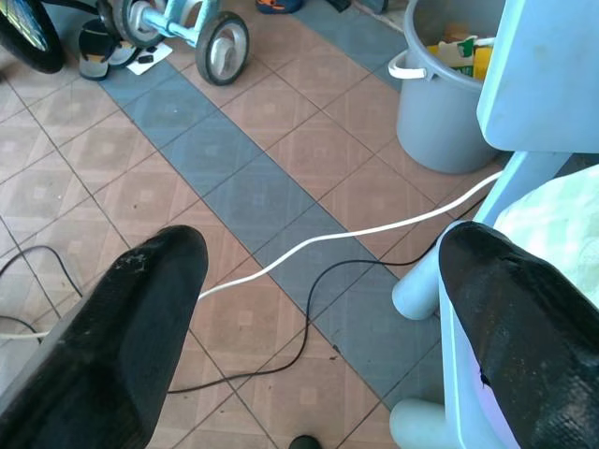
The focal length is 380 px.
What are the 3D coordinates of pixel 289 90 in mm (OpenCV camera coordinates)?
(-35, -357, 1007)

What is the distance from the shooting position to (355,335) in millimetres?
755

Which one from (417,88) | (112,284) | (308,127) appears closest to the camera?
(112,284)

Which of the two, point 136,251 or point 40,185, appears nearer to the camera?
point 136,251

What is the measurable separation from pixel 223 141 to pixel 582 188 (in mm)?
852

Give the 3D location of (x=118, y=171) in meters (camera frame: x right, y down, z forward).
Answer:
(-0.458, -0.131, 0.936)

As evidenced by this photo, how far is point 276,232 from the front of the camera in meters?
0.853

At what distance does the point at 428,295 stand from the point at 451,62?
516 mm

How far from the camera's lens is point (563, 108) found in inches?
12.00

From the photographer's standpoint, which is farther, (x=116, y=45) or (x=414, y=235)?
(x=116, y=45)

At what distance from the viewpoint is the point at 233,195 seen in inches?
35.31

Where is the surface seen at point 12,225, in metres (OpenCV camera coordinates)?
(-0.687, 0.003, 0.889)

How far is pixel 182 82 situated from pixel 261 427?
2.875 ft

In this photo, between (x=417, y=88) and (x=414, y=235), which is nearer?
(x=417, y=88)

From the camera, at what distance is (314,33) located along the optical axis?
42.69 inches

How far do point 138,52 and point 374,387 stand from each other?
1.072m

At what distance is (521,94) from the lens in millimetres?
297

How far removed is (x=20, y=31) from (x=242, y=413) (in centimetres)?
99.5

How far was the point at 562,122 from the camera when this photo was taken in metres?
0.316

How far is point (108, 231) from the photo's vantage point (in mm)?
874

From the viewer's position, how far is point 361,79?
1.007 metres

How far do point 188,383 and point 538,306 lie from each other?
2.556 feet

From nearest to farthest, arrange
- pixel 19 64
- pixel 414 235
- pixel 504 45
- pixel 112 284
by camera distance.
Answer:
pixel 112 284 < pixel 504 45 < pixel 414 235 < pixel 19 64
